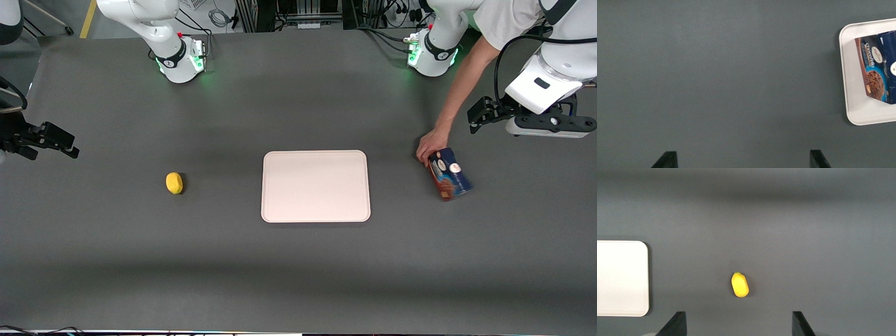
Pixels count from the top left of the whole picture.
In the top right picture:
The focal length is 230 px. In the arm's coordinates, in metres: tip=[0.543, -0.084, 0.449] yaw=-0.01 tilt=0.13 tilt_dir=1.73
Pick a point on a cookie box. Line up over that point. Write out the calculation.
Cookie box: pixel (883, 66)
Where the gripper would land: (756, 92)
Offset right in the picture ≈ 0.262 m
Offset up in the picture ≈ 0.059 m
Picture right, in the arm's axes = (cos(yaw), sin(yaw)) = (cos(-0.01), sin(-0.01)) = (1.000, -0.010)
Picture up, in the arm's axes = (-sin(yaw), cos(yaw)) = (0.010, 1.000)
Move = offset right × picture right + offset up × picture up = 0.262 × (1.000, -0.010) + 0.059 × (0.010, 1.000) = (0.263, 0.056) m
Goal = tip + move = (0.543, -0.084) + (0.263, 0.056) = (0.806, -0.028) m
Distance to move = √(0.263² + 0.056²) = 0.269 m
Lined up to begin with (within 0.02 m)? 0.269 ≥ 0.02, so no
